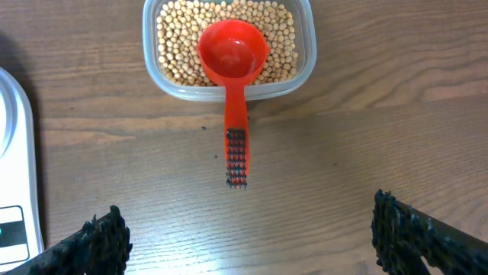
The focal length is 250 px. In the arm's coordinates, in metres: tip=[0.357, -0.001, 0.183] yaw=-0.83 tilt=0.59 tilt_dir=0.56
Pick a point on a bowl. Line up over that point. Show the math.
Bowl: at (264, 91)
Going straight down, the gripper lands at: (221, 192)
Error right in the image: about 0.034 m
Error up in the image: about 0.095 m
Image right, in the arm's axes = (cos(yaw), sin(yaw)) = (cos(-0.83), sin(-0.83)) = (0.675, -0.738)
Image up, in the arm's axes = (-sin(yaw), cos(yaw)) = (0.738, 0.675)
Move = error right * image right + error up * image up = 0.034 * (0.675, -0.738) + 0.095 * (0.738, 0.675) = (0.093, 0.039) m
New position = tip + move = (0.357, -0.001) + (0.093, 0.039) = (0.450, 0.038) m
Length of the move = sqrt(0.093^2 + 0.039^2) = 0.101 m
Lined up before moving (within 0.02 m)? 0.101 >= 0.02, so no
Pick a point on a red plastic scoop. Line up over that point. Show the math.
Red plastic scoop: at (232, 48)
Going straight down, the gripper lands at: (221, 192)
Error right in the image: about 0.005 m
Error up in the image: about 0.140 m
Image right, in the arm's axes = (cos(yaw), sin(yaw)) = (cos(-0.83), sin(-0.83)) = (0.675, -0.738)
Image up, in the arm's axes = (-sin(yaw), cos(yaw)) = (0.738, 0.675)
Move = error right * image right + error up * image up = 0.005 * (0.675, -0.738) + 0.140 * (0.738, 0.675) = (0.107, 0.091) m
New position = tip + move = (0.357, -0.001) + (0.107, 0.091) = (0.464, 0.090) m
Length of the move = sqrt(0.107^2 + 0.091^2) = 0.140 m
Lined up before moving (within 0.02 m)? 0.140 >= 0.02, so no
